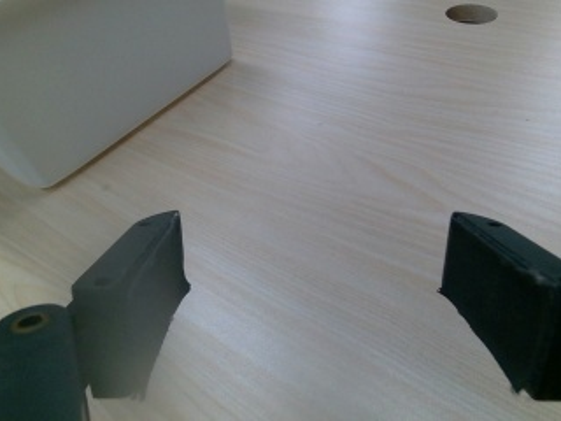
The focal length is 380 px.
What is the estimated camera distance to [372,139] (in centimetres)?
27.8

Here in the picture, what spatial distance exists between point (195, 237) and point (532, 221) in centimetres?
19.7

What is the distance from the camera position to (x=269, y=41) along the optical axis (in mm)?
405

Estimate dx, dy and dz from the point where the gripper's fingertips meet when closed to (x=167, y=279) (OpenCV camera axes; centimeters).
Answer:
(-3.5, 0.9, -2.5)

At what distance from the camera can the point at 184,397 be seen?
173 mm

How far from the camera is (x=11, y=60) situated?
0.733 ft

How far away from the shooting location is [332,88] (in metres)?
0.33

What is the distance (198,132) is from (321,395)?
0.718 feet

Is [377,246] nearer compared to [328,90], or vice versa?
[377,246]

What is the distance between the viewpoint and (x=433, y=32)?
378 mm

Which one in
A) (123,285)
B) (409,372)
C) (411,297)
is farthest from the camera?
(411,297)

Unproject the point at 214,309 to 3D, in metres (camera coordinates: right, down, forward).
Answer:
(-0.035, 0.052, 0.201)

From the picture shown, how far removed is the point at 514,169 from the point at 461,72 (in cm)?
12.2

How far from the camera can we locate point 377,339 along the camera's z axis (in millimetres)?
181

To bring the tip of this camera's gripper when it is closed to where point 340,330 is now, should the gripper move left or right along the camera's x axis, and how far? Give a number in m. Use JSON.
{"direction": "right", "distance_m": 0.021}

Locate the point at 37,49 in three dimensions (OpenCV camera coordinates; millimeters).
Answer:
(-149, -99, 232)

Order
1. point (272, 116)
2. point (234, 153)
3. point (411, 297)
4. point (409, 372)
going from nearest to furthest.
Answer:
point (409, 372), point (411, 297), point (234, 153), point (272, 116)

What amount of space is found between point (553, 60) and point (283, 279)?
307mm

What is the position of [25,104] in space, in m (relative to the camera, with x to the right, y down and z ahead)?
(-0.161, -0.067, 0.239)

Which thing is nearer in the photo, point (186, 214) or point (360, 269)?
point (360, 269)

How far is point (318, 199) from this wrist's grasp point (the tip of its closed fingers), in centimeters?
13.5

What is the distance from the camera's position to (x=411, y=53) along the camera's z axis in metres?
0.35

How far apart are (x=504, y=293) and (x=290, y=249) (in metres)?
0.15

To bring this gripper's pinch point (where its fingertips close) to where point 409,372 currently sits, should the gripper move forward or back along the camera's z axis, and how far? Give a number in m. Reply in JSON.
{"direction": "forward", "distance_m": 0.057}

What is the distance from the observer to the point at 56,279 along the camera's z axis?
0.734ft

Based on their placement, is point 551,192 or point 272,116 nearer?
point 551,192

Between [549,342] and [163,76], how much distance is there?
32.1 centimetres
